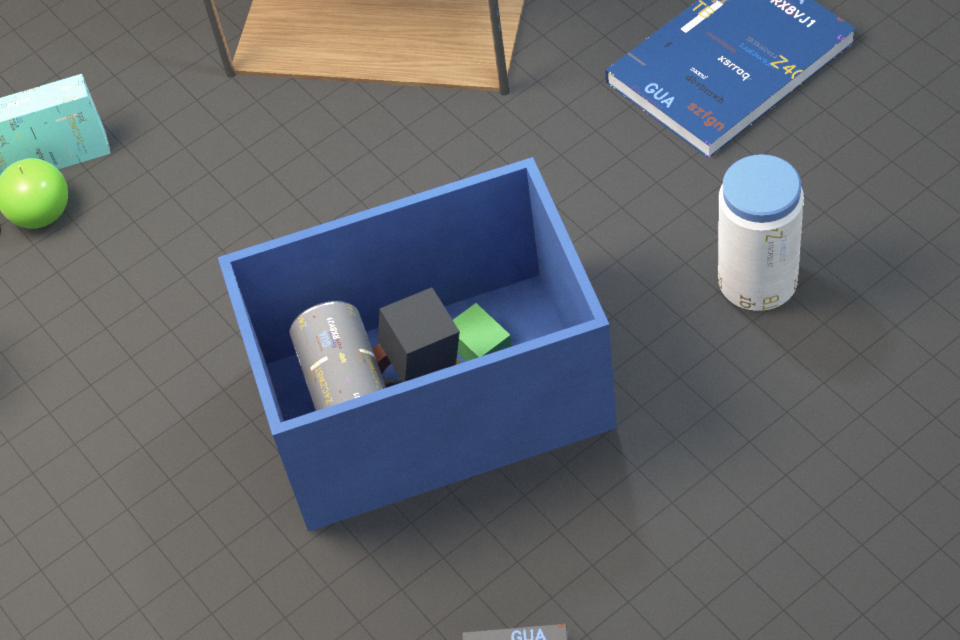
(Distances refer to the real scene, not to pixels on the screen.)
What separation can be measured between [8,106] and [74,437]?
1.208 ft

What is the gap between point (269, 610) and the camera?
1.637 meters

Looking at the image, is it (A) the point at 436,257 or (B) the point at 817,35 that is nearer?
(A) the point at 436,257

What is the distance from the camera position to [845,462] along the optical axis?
1.665m

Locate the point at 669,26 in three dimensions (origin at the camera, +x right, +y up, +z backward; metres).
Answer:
(0.202, 0.313, -1.962)

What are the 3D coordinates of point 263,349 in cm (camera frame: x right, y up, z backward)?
(-20.8, -2.8, -176.6)

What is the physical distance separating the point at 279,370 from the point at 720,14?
0.614 m

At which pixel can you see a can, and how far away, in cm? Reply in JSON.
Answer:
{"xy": [335, 354], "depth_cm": 163.5}

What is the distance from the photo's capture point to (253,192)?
6.283ft

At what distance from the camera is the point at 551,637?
1565 millimetres

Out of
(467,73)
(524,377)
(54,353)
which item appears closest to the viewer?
(524,377)

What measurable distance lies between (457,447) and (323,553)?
15.6 centimetres

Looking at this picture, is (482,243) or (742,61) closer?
(482,243)

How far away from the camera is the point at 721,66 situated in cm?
192.2

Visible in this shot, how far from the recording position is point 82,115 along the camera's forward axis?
6.263 feet

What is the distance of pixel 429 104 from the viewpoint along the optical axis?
6.432ft

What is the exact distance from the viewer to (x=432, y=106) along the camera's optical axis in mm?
1959

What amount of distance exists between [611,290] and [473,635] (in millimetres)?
397
